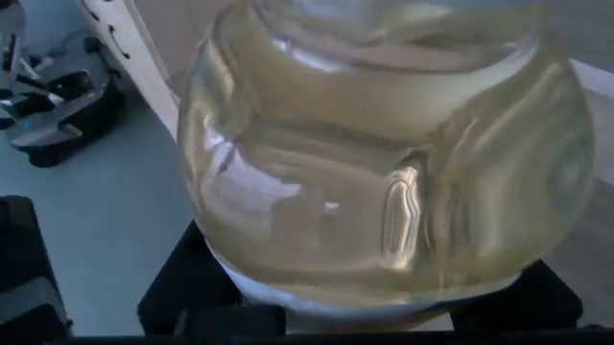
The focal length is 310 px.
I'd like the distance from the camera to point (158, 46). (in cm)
67.0
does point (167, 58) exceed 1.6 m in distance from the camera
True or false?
False
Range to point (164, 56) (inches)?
27.1
